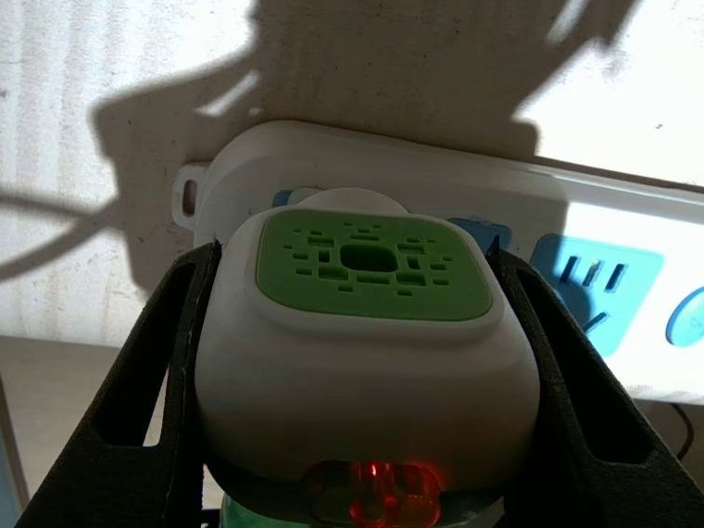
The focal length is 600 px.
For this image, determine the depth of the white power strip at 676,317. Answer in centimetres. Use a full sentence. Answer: The range from the camera to the white power strip at 676,317 is 16.5 cm.
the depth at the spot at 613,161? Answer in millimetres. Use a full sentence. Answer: Relative to the camera, the spot at 613,161 sits at a depth of 169 mm.
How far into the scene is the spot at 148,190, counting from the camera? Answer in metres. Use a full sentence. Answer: Looking through the camera, the spot at 148,190 is about 0.170 m away.
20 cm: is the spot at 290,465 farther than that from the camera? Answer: No.
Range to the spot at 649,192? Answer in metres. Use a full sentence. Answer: The camera is separated from the spot at 649,192 by 0.168 m.
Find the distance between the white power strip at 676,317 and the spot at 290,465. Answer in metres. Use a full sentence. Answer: In the real scene, the white power strip at 676,317 and the spot at 290,465 are separated by 0.127 m, point to point.
